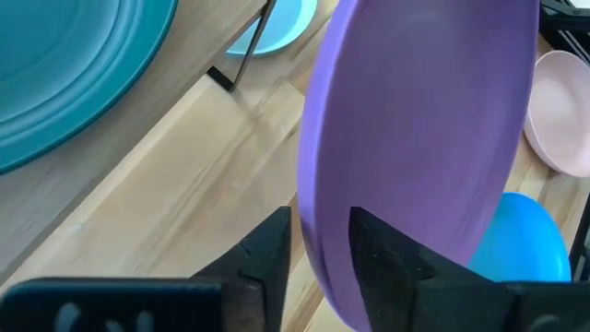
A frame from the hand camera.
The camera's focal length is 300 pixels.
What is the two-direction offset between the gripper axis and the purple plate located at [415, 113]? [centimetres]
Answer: right by 4.8 centimetres, then up by 3.1 centimetres
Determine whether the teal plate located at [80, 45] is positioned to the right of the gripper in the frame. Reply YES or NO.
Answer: NO
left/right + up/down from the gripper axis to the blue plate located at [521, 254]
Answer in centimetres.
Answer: right by 29.5 centimetres, then down by 19.1 centimetres
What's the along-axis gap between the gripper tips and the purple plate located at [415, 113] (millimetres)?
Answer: 51 millimetres
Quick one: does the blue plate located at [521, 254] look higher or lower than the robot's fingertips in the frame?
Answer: lower
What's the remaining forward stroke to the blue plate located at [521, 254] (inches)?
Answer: 9.6 inches
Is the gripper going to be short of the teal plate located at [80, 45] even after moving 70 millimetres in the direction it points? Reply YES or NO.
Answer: NO
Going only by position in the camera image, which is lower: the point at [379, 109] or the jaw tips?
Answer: the jaw tips
